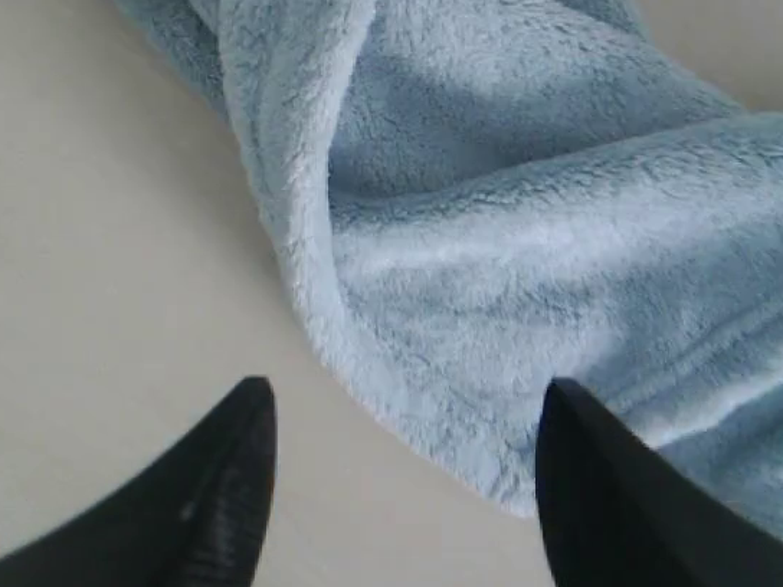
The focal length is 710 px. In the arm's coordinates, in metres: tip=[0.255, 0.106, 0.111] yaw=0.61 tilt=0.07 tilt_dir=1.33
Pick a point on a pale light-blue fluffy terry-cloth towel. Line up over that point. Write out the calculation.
Pale light-blue fluffy terry-cloth towel: pixel (510, 202)
Spot straight below the gripper: (394, 255)
Error right in the picture: about 0.034 m
Error up in the picture: about 0.016 m
Picture right, in the arm's axes = (cos(yaw), sin(yaw)) = (cos(0.61), sin(0.61)) = (0.820, 0.573)
Picture up, in the arm's axes = (-sin(yaw), cos(yaw)) = (-0.573, 0.820)
Move = error right * picture right + error up * picture up = 0.034 * (0.820, 0.573) + 0.016 * (-0.573, 0.820) = (0.019, 0.033) m
New position = tip + move = (0.255, 0.106) + (0.019, 0.033) = (0.274, 0.139) m
Distance to move = sqrt(0.019^2 + 0.033^2) = 0.038 m
Lined up before moving (within 0.02 m)? 0.038 >= 0.02, so no
